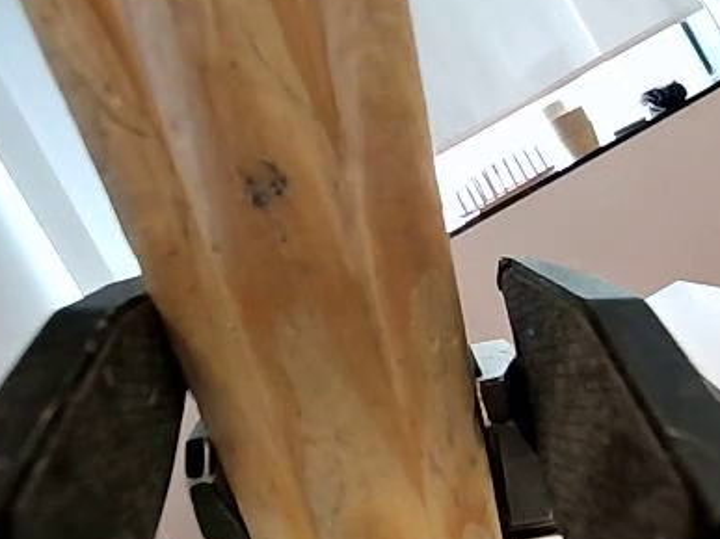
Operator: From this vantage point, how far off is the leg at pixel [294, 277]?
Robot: Around 0.074 m.
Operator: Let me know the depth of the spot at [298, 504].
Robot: Around 0.083 m.
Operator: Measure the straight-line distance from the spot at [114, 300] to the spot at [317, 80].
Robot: Around 0.038 m.
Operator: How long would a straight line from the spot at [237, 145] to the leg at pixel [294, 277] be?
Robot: Around 0.018 m.
